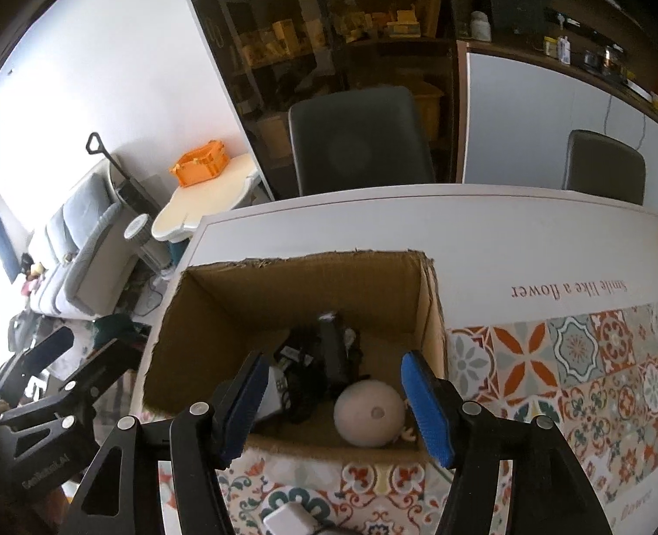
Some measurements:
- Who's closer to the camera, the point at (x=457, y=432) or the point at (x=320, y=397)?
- The point at (x=457, y=432)
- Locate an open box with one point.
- (x=296, y=293)
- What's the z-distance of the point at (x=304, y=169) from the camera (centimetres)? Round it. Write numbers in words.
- Seventy-six centimetres
